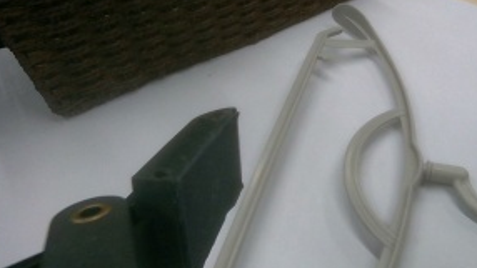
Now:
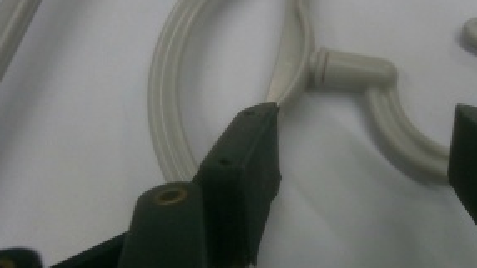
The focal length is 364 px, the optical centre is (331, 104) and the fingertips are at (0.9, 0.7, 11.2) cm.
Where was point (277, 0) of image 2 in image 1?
[396, 143]
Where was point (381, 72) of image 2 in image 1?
[460, 173]
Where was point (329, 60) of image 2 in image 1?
[433, 167]
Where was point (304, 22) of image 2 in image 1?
[416, 149]
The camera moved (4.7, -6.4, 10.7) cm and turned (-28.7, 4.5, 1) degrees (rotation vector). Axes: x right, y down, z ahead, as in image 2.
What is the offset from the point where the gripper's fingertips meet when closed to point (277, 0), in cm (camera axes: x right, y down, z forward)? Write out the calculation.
Same point in image 1: (396, 143)
Lens distortion: small
With the camera's turn undone = (396, 143) rotated by (28.7, -4.5, -1) degrees = (369, -48)
Disparity in x = 369 - 277 = 92 px
Pixels from centre = 369 - 331 = 38 px
Depth = (focal length * move right - pixels from centre * move ahead) / disparity = (364 * 4.7 - 38 * 10.7) / 92 = (1710.8 - 406.6) / 92 = 1304.2 / 92 = 14.2 cm
Right of the camera = (x - centre x) * depth / focal length = (277 - 331) * 14.2 / 364 = -2.1 cm
Down from the camera = (y - centre y) * depth / focal length = (0 - 104) * 14.2 / 364 = -4.1 cm
Offset = (right, down, depth) - fingertips = (-2.1, -4.1, 14.2) - (0.9, 0.7, 11.2) = (-3.0, -4.8, 3.0) cm
Between the fingers? no
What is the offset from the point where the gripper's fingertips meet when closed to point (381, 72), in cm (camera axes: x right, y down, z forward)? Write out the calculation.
Same point in image 1: (460, 173)
Lens distortion: small
With the camera's turn undone = (460, 173) rotated by (28.7, -4.5, -1) degrees = (431, -16)
Disparity in y = -16 - 72 = -88 px
Pixels from centre = -16 - 104 = -120 px
Depth = (focal length * move down - pixels from centre * move ahead) / disparity = (364 * (-6.4) - (-120) * 10.7) / (-88) = (-2329.6 - (-1284)) / (-88) = -1045.6 / (-88) = 11.9 cm
Right of the camera = (x - centre x) * depth / focal length = (381 - 331) * 11.9 / 364 = 1.6 cm
Down from the camera = (y - centre y) * depth / focal length = (72 - 104) * 11.9 / 364 = -1.0 cm
Offset = (right, down, depth) - fingertips = (1.6, -1.0, 11.9) - (0.9, 0.7, 11.2) = (0.7, -1.7, 0.7) cm
Between the fingers? maybe
